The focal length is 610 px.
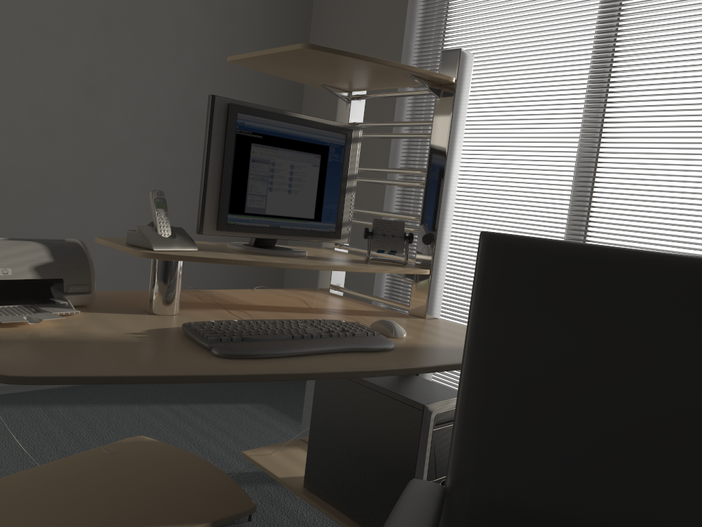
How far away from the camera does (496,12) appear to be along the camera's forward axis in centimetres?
285

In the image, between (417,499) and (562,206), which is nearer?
(417,499)

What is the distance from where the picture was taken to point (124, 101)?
3031mm

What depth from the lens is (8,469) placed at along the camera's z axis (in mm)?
2140

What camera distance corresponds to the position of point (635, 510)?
753 mm

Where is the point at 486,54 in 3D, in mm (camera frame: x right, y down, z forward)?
(669, -1032, 3006)

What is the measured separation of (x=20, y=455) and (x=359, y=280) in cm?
180

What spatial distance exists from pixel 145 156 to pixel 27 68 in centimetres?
66

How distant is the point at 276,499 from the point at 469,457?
1523 mm

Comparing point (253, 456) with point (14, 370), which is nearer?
point (14, 370)

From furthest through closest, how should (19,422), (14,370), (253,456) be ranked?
(19,422)
(253,456)
(14,370)

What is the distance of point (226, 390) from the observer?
3245mm

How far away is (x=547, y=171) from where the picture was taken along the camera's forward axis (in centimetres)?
276

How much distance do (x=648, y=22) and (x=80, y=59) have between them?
97.5 inches

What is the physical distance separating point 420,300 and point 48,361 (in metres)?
1.15

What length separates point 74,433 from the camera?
250 centimetres

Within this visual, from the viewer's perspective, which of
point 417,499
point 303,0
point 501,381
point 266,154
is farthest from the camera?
point 303,0

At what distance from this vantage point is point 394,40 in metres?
3.21

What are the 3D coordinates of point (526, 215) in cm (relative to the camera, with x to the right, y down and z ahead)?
(78, -21, 269)

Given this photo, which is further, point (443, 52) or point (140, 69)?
point (140, 69)

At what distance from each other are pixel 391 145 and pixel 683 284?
250cm

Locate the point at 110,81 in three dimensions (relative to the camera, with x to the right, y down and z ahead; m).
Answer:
(-1.17, -0.89, 2.97)

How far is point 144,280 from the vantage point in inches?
128
